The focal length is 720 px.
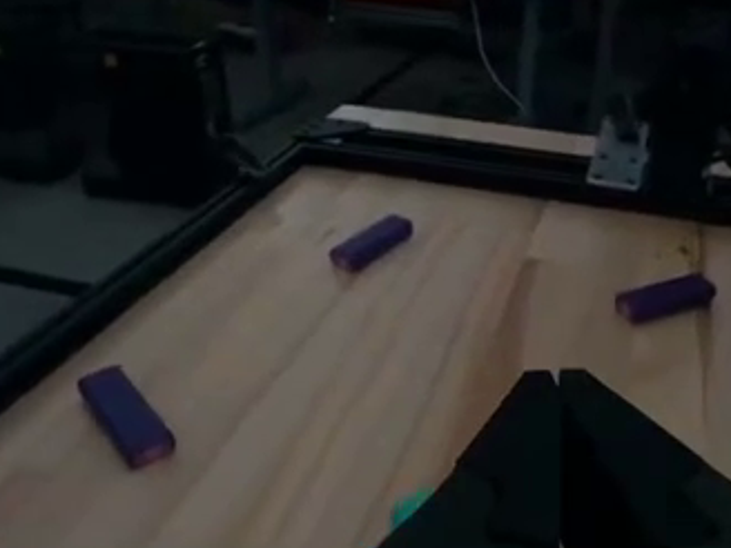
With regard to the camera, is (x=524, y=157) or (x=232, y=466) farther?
(x=524, y=157)

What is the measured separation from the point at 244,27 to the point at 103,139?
4.779ft

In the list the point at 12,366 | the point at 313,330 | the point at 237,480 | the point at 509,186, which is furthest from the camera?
the point at 509,186

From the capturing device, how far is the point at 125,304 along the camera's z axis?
53.1cm

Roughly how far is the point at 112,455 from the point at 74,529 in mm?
48

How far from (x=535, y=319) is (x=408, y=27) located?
11.747ft

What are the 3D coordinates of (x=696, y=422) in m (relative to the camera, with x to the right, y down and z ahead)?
(0.195, 0.088, 0.400)

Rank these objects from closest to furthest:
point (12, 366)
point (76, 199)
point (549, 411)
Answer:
point (549, 411) → point (12, 366) → point (76, 199)

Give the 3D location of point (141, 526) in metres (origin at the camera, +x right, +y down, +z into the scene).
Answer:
(-0.105, 0.121, 0.368)

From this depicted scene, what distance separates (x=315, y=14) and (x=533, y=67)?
1458 millimetres

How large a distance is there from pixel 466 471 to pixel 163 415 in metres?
0.391

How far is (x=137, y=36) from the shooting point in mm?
2498

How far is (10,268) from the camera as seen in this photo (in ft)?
7.412

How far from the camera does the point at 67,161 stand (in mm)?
2769

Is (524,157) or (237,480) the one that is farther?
(524,157)

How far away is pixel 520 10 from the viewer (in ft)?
9.573

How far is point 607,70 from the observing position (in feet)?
8.334

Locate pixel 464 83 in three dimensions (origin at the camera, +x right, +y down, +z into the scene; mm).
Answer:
(487, -925, 3477)

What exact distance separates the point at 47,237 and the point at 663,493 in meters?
2.562

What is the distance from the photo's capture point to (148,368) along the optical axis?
47.6 centimetres

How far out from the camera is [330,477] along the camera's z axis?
386 mm

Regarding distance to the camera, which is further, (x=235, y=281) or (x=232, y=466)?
(x=235, y=281)

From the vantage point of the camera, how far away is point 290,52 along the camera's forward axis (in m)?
3.944
